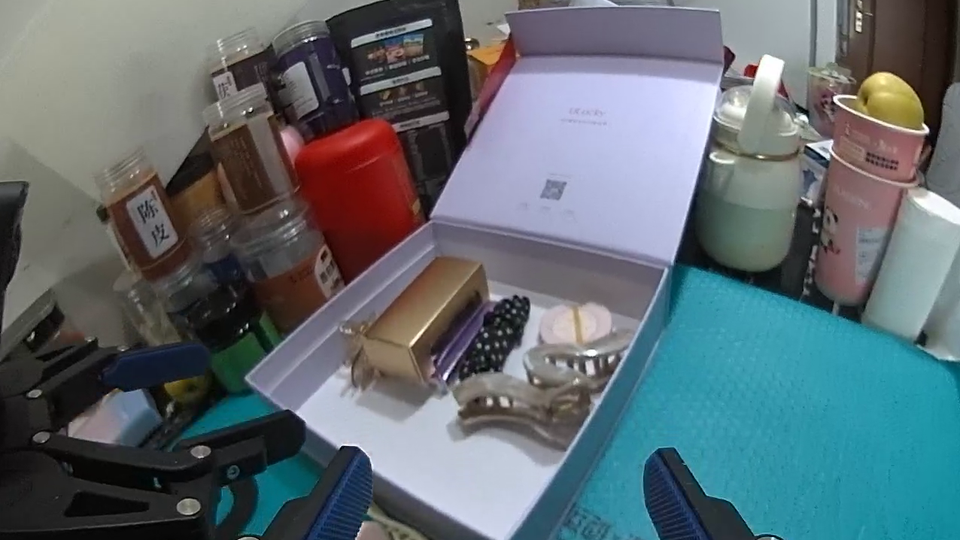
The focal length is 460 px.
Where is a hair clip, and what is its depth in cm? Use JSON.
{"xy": [553, 365], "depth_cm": 28.7}
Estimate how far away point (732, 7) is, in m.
0.701
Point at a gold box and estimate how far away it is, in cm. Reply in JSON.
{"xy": [398, 345], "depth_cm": 29.4}
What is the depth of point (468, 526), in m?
0.194
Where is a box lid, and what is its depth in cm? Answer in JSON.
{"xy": [586, 152], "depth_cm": 36.9}
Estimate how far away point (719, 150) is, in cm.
34.2
